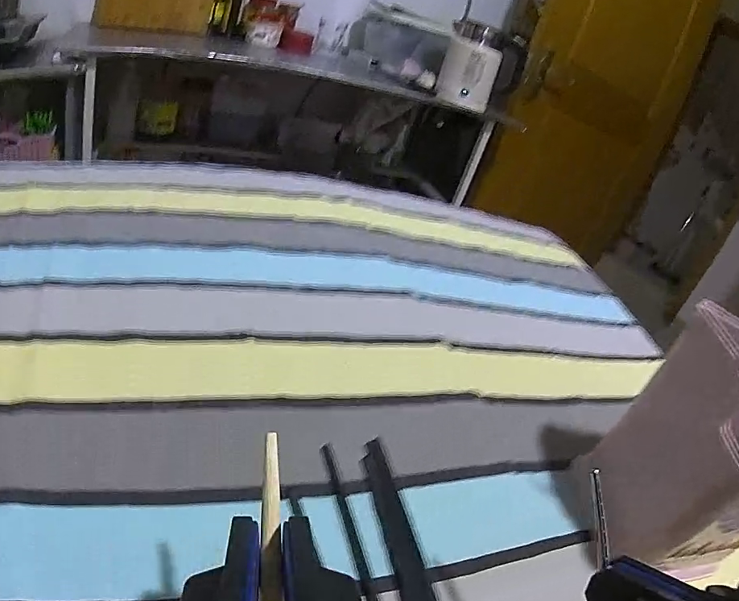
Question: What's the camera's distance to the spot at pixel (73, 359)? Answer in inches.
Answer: Approx. 9.0 in.

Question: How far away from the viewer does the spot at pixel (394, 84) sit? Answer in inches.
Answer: Approx. 47.4 in.

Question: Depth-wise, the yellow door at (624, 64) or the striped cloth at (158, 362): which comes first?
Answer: The striped cloth.

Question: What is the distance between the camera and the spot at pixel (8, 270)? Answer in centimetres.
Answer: Approx. 26.5 cm.

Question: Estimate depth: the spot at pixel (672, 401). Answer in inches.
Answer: Approx. 9.3 in.

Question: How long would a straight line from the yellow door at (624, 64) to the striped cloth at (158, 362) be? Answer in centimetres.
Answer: Approx. 177.4 cm.

